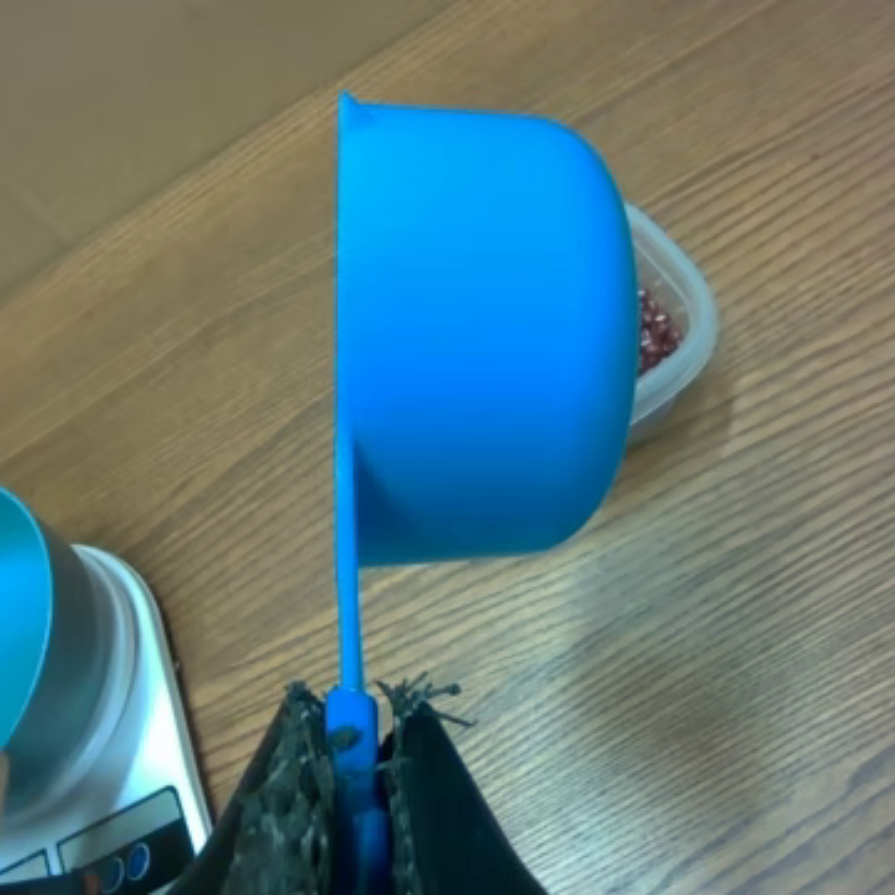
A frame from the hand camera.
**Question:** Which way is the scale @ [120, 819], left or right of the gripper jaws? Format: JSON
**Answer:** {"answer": "left"}

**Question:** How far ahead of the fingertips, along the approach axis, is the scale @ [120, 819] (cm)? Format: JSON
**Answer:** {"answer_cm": 19.8}

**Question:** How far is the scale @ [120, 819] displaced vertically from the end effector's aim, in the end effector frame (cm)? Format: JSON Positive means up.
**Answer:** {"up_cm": -24.7}

